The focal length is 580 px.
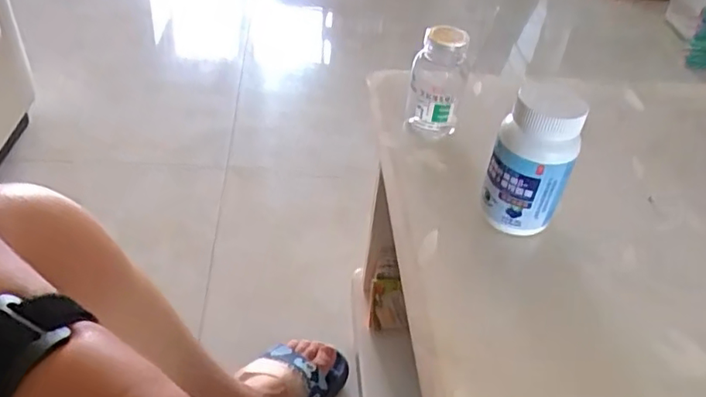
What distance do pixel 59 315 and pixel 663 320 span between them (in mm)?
371

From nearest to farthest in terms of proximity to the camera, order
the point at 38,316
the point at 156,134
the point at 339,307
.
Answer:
the point at 38,316, the point at 339,307, the point at 156,134

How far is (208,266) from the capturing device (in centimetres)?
100.4

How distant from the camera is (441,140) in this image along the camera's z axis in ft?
1.810

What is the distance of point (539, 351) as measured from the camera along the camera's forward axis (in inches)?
15.34

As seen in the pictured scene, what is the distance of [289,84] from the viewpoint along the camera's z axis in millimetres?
1517

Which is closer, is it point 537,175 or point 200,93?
point 537,175

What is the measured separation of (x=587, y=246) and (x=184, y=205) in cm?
80.8

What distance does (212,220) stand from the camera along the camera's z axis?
41.06 inches

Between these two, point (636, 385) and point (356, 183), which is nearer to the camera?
point (636, 385)

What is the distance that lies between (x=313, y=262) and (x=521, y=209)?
509 millimetres

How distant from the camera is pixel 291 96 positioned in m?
1.520

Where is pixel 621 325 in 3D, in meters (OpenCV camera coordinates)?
(0.187, 0.088, 0.397)

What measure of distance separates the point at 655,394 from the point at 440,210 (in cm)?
20.4

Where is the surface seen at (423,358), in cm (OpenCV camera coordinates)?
(4.7, 10.6, 38.3)

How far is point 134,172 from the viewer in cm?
118.5

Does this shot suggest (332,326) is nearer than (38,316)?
No

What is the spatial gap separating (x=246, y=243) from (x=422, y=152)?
53.4 centimetres

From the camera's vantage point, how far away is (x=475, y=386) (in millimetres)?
369

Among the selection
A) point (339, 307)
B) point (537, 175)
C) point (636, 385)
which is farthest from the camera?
point (339, 307)

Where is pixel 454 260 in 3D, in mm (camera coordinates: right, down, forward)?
(79, 48, 447)

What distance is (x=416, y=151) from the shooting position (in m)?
0.525

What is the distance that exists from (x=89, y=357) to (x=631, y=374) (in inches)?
12.49
